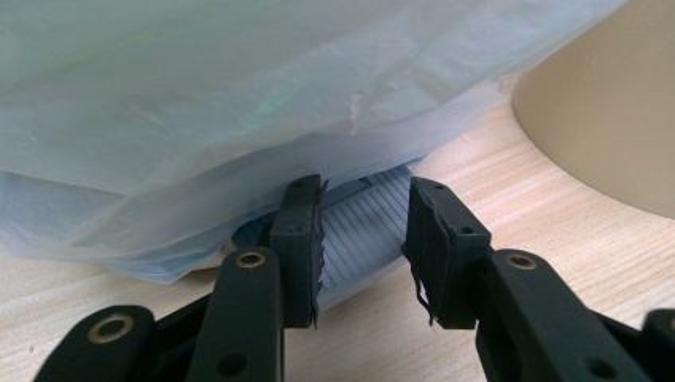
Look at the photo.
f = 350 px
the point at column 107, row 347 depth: 5.1 cm.
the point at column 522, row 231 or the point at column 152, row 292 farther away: The point at column 522, row 231.
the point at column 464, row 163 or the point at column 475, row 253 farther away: The point at column 464, row 163.
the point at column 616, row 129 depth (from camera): 14.7 cm.
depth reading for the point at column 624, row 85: 13.6 cm.
